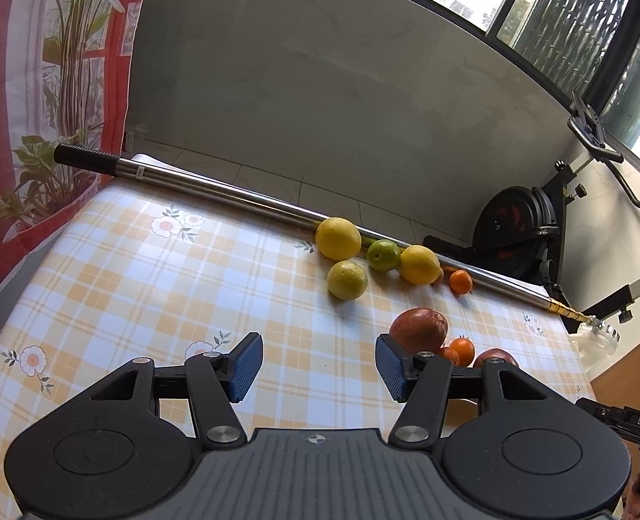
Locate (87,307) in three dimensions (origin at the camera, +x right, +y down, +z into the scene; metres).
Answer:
(-0.228, 0.046, 0.252)

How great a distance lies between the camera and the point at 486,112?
1218 millimetres

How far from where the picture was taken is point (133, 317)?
0.27 metres

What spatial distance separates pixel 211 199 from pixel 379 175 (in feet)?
3.91

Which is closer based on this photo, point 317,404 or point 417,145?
point 317,404

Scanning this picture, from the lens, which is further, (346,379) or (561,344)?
(561,344)

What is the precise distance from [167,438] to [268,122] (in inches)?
56.34

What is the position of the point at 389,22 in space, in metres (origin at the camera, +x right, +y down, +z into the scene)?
(0.277, -0.949, 1.000)

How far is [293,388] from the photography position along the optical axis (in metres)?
0.28

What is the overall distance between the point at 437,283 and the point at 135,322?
0.42 m

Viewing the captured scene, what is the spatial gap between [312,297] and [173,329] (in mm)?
165

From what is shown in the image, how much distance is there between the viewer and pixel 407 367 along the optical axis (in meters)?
0.10

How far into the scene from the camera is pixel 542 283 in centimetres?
85.0

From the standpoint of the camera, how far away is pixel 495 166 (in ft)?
4.58

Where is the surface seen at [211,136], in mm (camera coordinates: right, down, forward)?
(-501, -575, 1353)

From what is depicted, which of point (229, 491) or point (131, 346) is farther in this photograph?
point (131, 346)

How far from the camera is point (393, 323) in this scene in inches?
14.02

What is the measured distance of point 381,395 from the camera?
312 mm

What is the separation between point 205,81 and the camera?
117.5 centimetres

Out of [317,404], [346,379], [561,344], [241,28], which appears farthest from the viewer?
[241,28]

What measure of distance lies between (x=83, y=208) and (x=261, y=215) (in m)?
0.26

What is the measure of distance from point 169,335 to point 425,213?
1.54 meters

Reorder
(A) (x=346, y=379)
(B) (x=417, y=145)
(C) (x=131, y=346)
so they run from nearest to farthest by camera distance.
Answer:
(C) (x=131, y=346), (A) (x=346, y=379), (B) (x=417, y=145)
